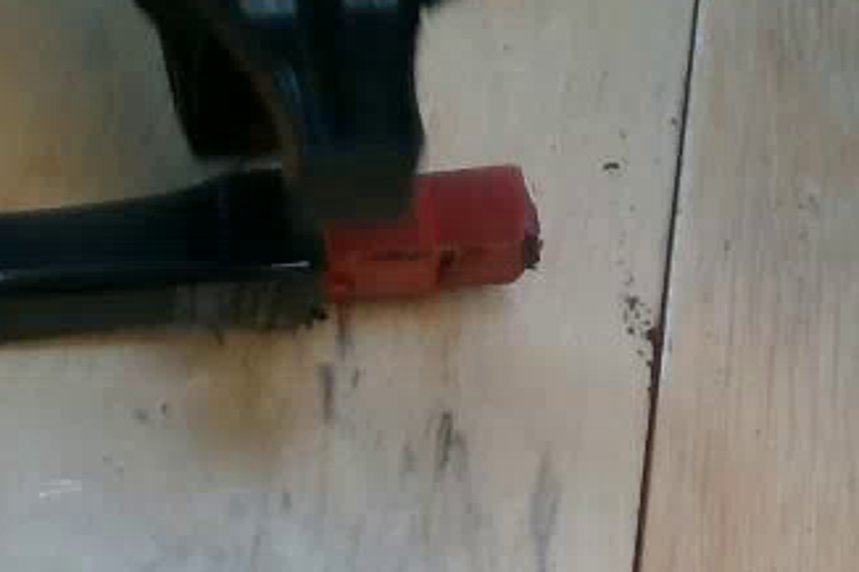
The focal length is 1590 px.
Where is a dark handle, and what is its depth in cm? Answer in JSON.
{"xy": [209, 254], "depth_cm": 32.3}
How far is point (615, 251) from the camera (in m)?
0.364
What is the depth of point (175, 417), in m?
0.332
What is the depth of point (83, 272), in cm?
31.9
